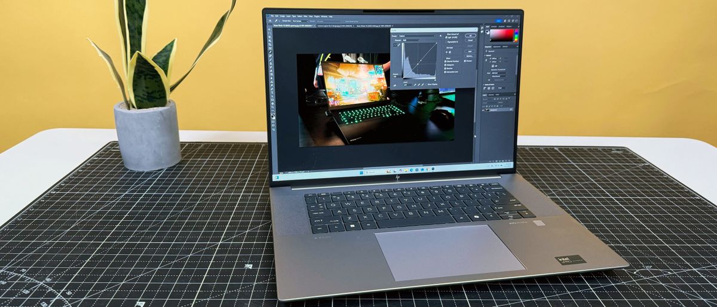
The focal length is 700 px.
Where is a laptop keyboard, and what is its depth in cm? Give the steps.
Pixel: (411, 206)
Opposite edges: (308, 211), (530, 211)
Size in pixels = 530 - 308 = 222 px
Actual size ≈ 26.4 cm
Depth = focal length · actual size / size in pixels = 700 · 26.4 / 222 = 83.2 cm
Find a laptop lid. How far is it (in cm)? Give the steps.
Pixel: (415, 79)
Opposite edges: (266, 97), (518, 88)
Size in pixels = √((518 - 266)² + (97 - 88)²) = 252 px
Actual size ≈ 32.2 cm
Depth = focal length · actual size / size in pixels = 700 · 32.2 / 252 = 89.4 cm
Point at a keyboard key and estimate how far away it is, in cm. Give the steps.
Pixel: (415, 221)
Opposite edges: (376, 224), (454, 220)
Size in pixels = √((454 - 376)² + (224 - 220)²) = 78 px
Actual size ≈ 8.9 cm
Depth = focal length · actual size / size in pixels = 700 · 8.9 / 78 = 79.9 cm
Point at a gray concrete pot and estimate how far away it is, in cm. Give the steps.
Pixel: (147, 137)
Opposite edges: (120, 103), (171, 166)
Size in pixels = √((171 - 120)² + (166 - 103)²) = 81 px
Actual size ≈ 11.4 cm
Depth = focal length · actual size / size in pixels = 700 · 11.4 / 81 = 98.5 cm
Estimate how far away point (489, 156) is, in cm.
93.0
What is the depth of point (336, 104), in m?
0.889
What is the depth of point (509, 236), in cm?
77.6
